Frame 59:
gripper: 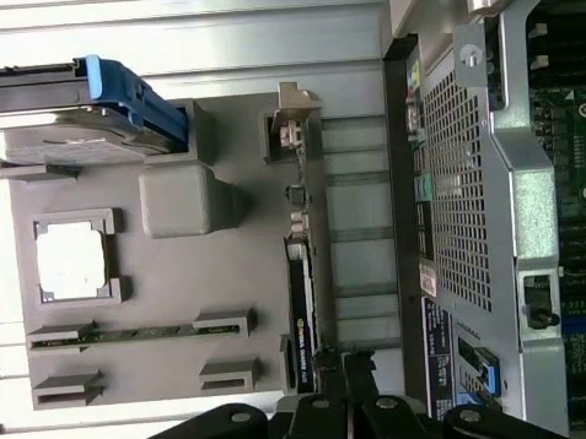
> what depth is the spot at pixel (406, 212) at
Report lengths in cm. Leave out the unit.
32.2
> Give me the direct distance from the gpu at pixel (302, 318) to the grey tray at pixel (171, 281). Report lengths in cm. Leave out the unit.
11.8
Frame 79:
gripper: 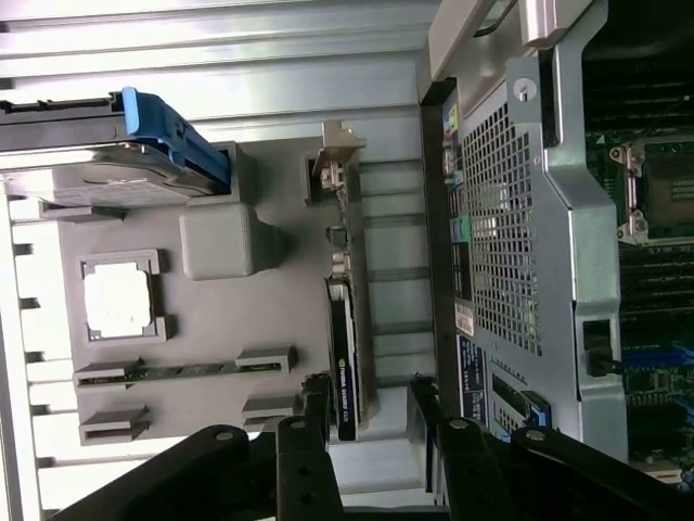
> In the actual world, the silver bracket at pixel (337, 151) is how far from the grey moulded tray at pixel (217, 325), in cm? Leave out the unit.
16.9
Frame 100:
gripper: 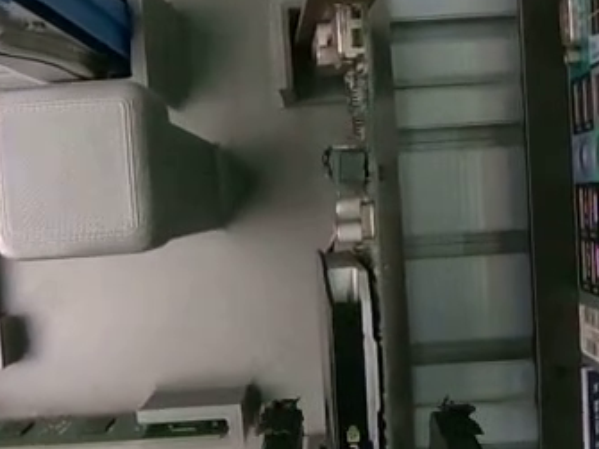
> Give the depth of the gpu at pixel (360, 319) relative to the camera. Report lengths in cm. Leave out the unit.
18.1
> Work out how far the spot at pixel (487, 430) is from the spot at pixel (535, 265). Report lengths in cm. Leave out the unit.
6.6
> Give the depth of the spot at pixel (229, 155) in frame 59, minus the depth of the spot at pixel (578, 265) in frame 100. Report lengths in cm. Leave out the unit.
9.9
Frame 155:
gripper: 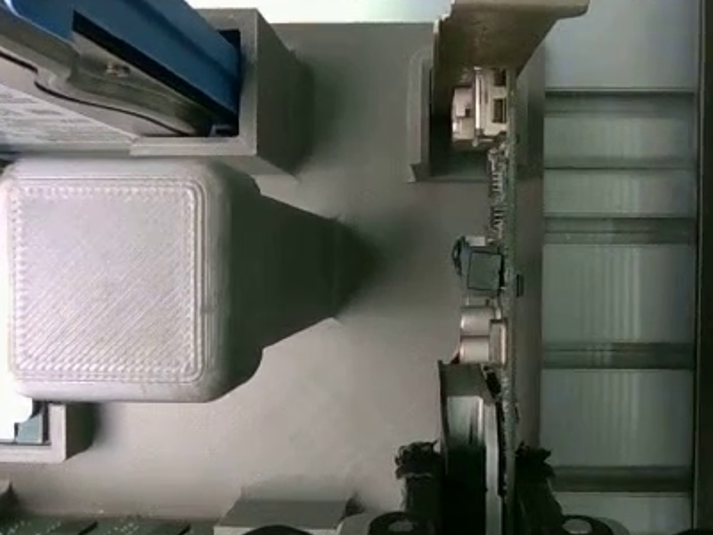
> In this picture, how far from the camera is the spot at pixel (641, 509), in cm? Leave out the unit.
21.4
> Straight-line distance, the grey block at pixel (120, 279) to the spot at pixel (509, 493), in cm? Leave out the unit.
8.7
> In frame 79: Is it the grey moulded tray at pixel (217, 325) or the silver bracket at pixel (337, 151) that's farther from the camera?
grey moulded tray
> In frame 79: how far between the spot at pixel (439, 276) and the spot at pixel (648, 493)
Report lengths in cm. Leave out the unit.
22.4
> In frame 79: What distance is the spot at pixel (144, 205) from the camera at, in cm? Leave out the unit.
28.6
